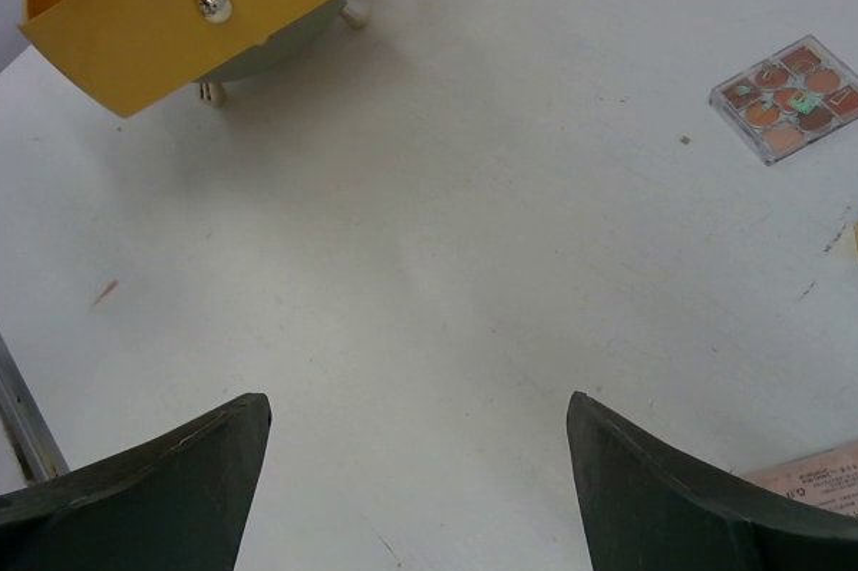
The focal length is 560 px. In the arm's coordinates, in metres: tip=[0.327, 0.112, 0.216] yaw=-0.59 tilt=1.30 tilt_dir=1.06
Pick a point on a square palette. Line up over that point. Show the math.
Square palette: pixel (799, 95)
Going straight down, the gripper lands at: (524, 505)
Gap right in the picture ≈ 0.191 m
Gap up in the picture ≈ 0.245 m
Picture right, in the arm's axes = (cos(yaw), sin(yaw)) = (cos(-0.59), sin(-0.59)) = (0.831, -0.556)
Picture up, in the arm's axes = (-sin(yaw), cos(yaw)) = (0.556, 0.831)
Move = gap right × picture right + gap up × picture up = 0.191 × (0.831, -0.556) + 0.245 × (0.556, 0.831) = (0.295, 0.097) m
Goal = tip + move = (0.327, 0.112) + (0.295, 0.097) = (0.622, 0.209) m
Length of the move = √(0.295² + 0.097²) = 0.311 m
Lined up before moving (within 0.02 m)? 0.311 ≥ 0.02, so no
